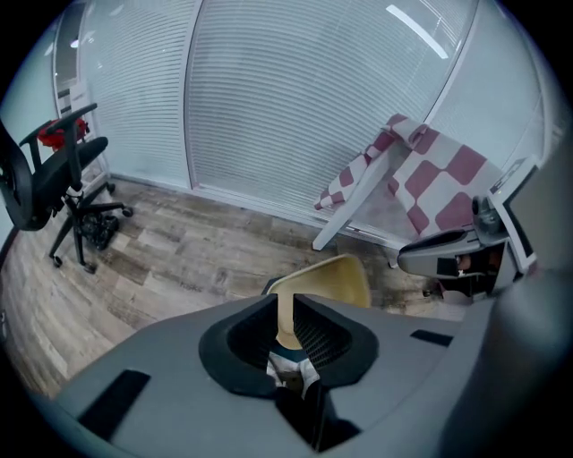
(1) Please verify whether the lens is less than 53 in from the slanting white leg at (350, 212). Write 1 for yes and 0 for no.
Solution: 1
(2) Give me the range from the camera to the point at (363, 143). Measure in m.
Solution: 0.525 m.
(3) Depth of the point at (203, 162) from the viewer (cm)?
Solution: 63.5 cm.
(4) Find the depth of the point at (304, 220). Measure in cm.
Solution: 90.9 cm.
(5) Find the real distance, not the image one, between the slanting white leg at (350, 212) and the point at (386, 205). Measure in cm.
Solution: 19.1 cm.
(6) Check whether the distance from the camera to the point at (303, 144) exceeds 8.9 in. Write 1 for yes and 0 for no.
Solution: 1
